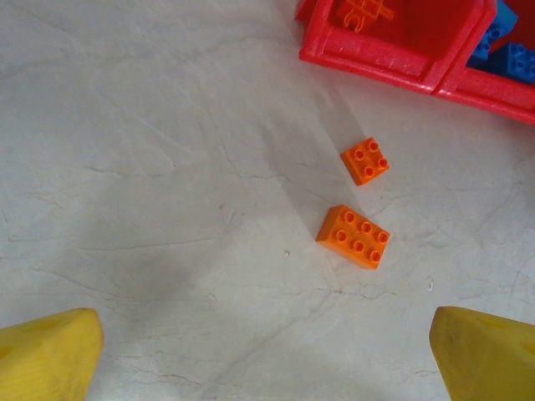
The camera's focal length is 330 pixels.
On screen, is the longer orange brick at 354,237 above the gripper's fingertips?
yes

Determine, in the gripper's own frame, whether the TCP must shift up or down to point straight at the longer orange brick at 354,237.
down

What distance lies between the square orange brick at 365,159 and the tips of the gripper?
21.1 cm

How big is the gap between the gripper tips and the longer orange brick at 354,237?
17.0 cm

